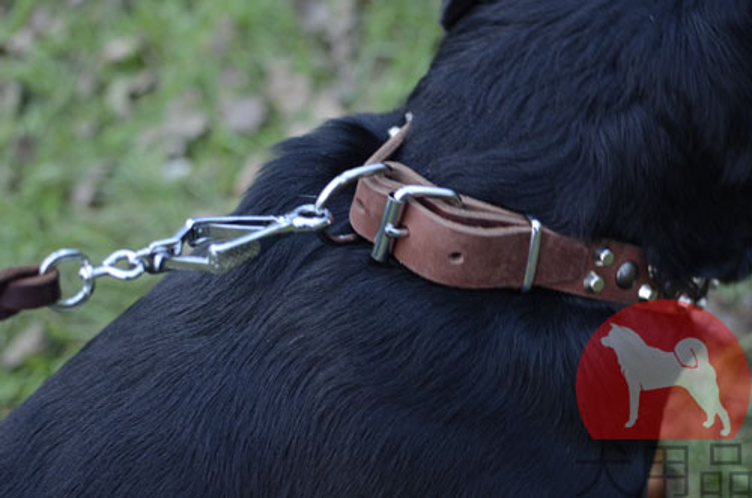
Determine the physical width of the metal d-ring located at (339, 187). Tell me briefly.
Roughly 2 in.
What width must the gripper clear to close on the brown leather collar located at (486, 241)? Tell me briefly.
2 in
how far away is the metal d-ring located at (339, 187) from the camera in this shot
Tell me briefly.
Depth: 27 in.
